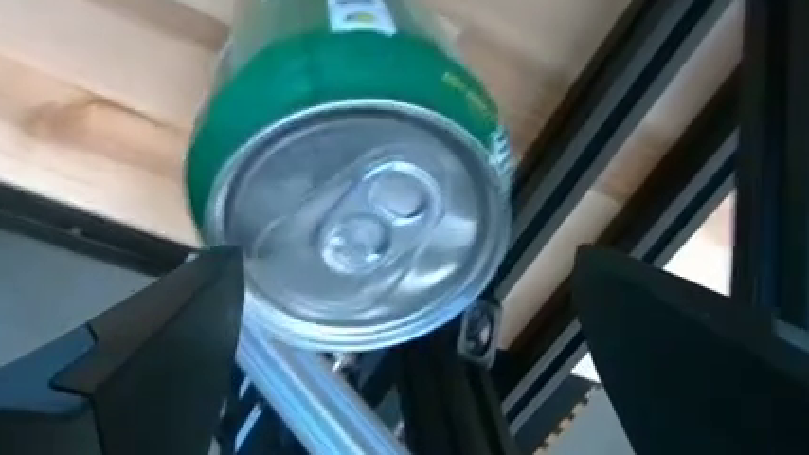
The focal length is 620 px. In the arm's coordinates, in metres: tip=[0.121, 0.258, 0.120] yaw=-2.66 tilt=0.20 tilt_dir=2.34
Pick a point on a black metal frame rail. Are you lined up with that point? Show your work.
Black metal frame rail: pixel (802, 107)
Going straight down, the gripper lands at: (413, 243)
Offset right in the picture ≈ 0.096 m
Offset up in the picture ≈ 0.009 m
Picture right, in the arm's axes = (cos(yaw), sin(yaw)) = (cos(-2.66), sin(-2.66)) = (-0.886, -0.463)
Picture up, in the arm's axes = (-sin(yaw), cos(yaw)) = (0.463, -0.886)
Move = offset right × picture right + offset up × picture up = 0.096 × (-0.886, -0.463) + 0.009 × (0.463, -0.886) = (-0.081, -0.052) m
New position = tip + move = (0.121, 0.258) + (-0.081, -0.052) = (0.040, 0.206) m
Length of the move = √((-0.081)² + (-0.052)²) = 0.096 m
Lined up (within 0.02 m)? 0.096 ≥ 0.02, so no
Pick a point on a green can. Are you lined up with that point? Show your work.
Green can: pixel (347, 209)
Going straight down, the gripper lands at: (413, 243)
Offset right in the picture ≈ -0.012 m
Offset up in the picture ≈ 0.007 m
Picture right, in the arm's axes = (cos(yaw), sin(yaw)) = (cos(-2.66), sin(-2.66)) = (-0.886, -0.463)
Picture up, in the arm's axes = (-sin(yaw), cos(yaw)) = (0.463, -0.886)
Move = offset right × picture right + offset up × picture up = -0.012 × (-0.886, -0.463) + 0.007 × (0.463, -0.886) = (0.014, -0.001) m
New position = tip + move = (0.121, 0.258) + (0.014, -0.001) = (0.135, 0.257) m
Length of the move = √(0.014² + (-0.001)²) = 0.014 m
Lined up (within 0.02 m)? 0.014 < 0.02, so yes
